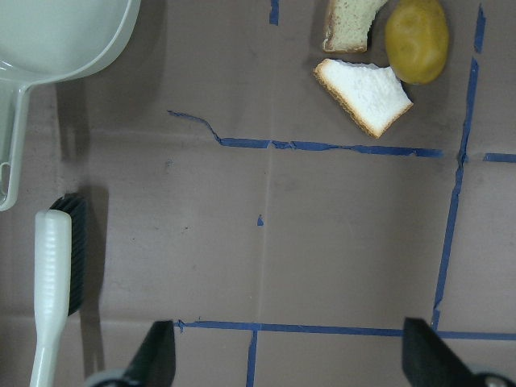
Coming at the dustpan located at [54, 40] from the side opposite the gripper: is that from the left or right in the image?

left

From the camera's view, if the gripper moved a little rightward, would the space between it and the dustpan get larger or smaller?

larger

